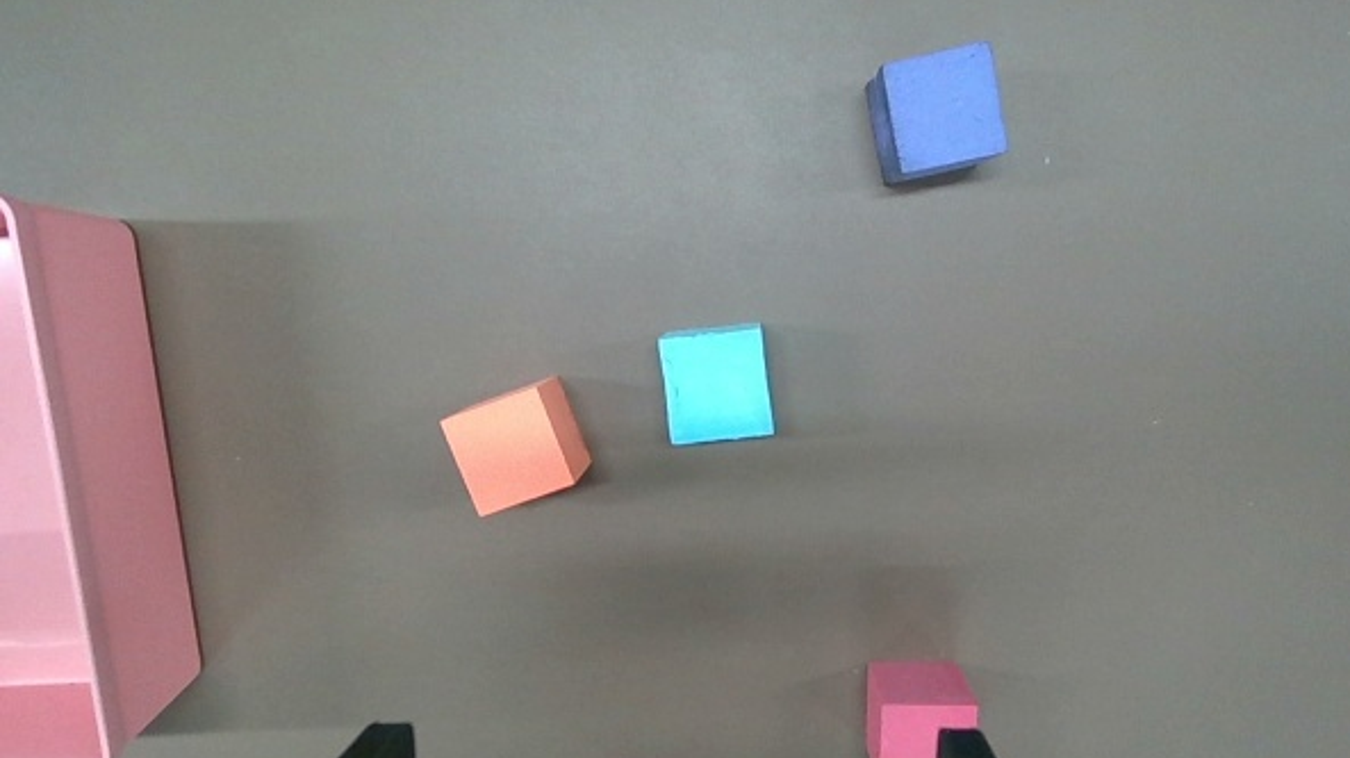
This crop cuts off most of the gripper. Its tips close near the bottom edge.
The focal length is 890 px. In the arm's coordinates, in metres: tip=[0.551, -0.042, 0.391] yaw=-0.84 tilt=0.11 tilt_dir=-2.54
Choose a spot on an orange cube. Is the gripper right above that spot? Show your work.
Orange cube: pixel (517, 445)
Spot straight below the gripper: (725, 410)
Error right in the image ≈ -0.117 m
Error up in the image ≈ -0.017 m
Image right, in the arm's axes = (cos(yaw), sin(yaw)) = (cos(-0.84), sin(-0.84)) = (0.667, -0.745)
Image up, in the arm's axes = (-sin(yaw), cos(yaw)) = (0.745, 0.667)
Move = error right × image right + error up × image up = -0.117 × (0.667, -0.745) + (-0.017) × (0.745, 0.667) = (-0.091, 0.076) m
New position = tip + move = (0.551, -0.042) + (-0.091, 0.076) = (0.460, 0.034) m
Distance to move = √((-0.091)² + 0.076²) = 0.119 m
Lined up (within 0.02 m)? 0.119 ≥ 0.02, so no
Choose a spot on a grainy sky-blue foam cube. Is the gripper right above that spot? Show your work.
Grainy sky-blue foam cube: pixel (715, 372)
Spot straight below the gripper: (725, 410)
Error right in the image ≈ -0.005 m
Error up in the image ≈ 0.022 m
Image right, in the arm's axes = (cos(yaw), sin(yaw)) = (cos(-0.84), sin(-0.84)) = (0.667, -0.745)
Image up, in the arm's axes = (-sin(yaw), cos(yaw)) = (0.745, 0.667)
Move = error right × image right + error up × image up = -0.005 × (0.667, -0.745) + 0.022 × (0.745, 0.667) = (0.013, 0.018) m
New position = tip + move = (0.551, -0.042) + (0.013, 0.018) = (0.564, -0.024) m
Distance to move = √(0.013² + 0.018²) = 0.022 m
Lined up (within 0.02 m)? 0.022 ≥ 0.02, so no
